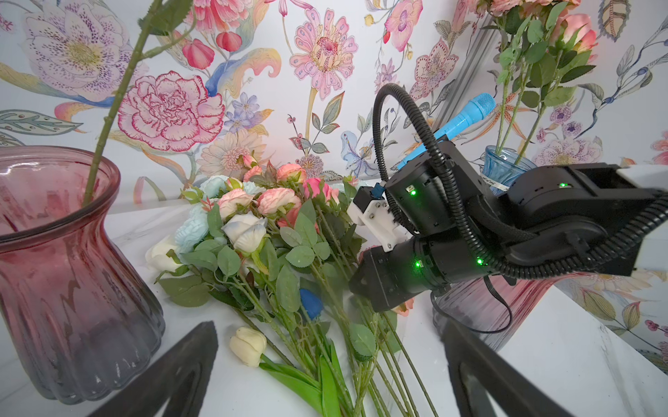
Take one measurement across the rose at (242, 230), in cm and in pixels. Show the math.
Actual size ≈ 5.4 cm
Opposite edges: (225, 224), (262, 238)
Apparent size = √((262 − 225)² + (238 − 224)²) = 40 px
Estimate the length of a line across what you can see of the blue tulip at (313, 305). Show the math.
Actual size ≈ 3.9 cm
Opposite edges: (305, 289), (318, 315)
Apparent size = √((318 − 305)² + (315 − 289)²) = 29 px
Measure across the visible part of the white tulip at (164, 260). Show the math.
Actual size ≈ 4.0 cm
Opposite edges: (157, 243), (169, 271)
Apparent size = √((169 − 157)² + (271 − 243)²) = 30 px
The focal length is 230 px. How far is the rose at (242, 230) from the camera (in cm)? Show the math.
Depth = focal length × actual size ÷ apparent size = 230 × 5.4 ÷ 40 = 31.1 cm
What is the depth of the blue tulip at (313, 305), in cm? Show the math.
Depth = focal length × actual size ÷ apparent size = 230 × 3.9 ÷ 29 = 30.9 cm
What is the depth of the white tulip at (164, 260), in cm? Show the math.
Depth = focal length × actual size ÷ apparent size = 230 × 4.0 ÷ 30 = 30.7 cm
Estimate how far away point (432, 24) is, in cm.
56.3
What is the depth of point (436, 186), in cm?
19.5
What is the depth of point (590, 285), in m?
0.56
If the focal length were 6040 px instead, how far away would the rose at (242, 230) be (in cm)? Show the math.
Depth = focal length × actual size ÷ apparent size = 6040 × 5.4 ÷ 40 = 815.4 cm
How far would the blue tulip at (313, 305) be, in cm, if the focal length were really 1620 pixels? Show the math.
Depth = focal length × actual size ÷ apparent size = 1620 × 3.9 ÷ 29 = 217.9 cm
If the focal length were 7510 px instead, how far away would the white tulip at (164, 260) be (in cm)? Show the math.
Depth = focal length × actual size ÷ apparent size = 7510 × 4.0 ÷ 30 = 1001.3 cm
